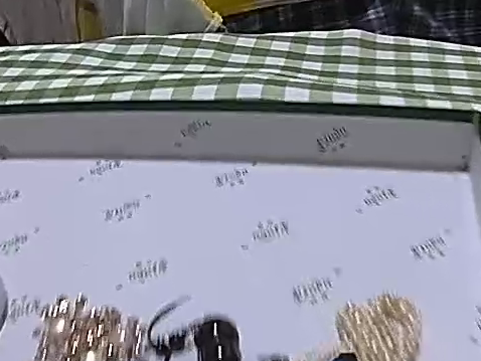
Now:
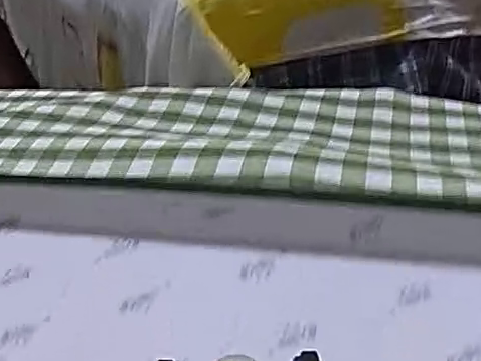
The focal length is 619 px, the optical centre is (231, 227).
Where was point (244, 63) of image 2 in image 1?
[217, 11]
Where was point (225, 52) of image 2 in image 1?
[199, 1]
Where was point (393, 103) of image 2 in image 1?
[360, 41]
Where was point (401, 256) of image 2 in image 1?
[366, 163]
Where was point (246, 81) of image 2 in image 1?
[219, 27]
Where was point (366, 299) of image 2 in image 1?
[334, 199]
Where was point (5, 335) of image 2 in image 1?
out of view
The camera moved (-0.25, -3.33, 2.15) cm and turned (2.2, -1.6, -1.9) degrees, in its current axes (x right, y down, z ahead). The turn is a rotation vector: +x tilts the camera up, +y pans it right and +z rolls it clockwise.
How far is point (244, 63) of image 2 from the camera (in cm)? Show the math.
Same point in image 1: (217, 11)
Lens distortion: too large to triangulate
Estimated depth ≈ 51.8 cm
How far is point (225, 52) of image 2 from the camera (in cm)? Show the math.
Same point in image 1: (199, 1)
Lens distortion: too large to triangulate
Estimated depth ≈ 49.4 cm
